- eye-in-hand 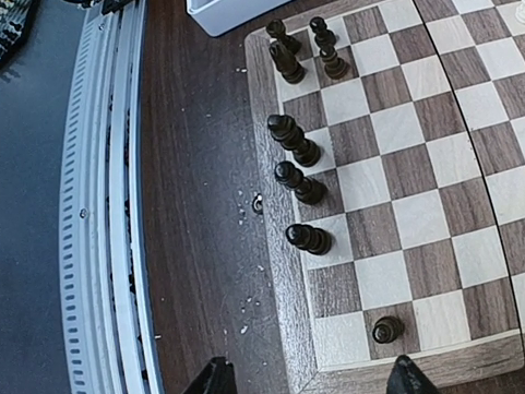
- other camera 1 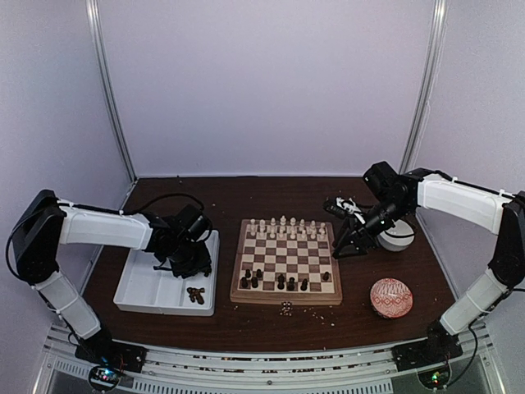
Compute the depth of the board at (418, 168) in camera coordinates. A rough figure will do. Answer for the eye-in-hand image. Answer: about 22 cm
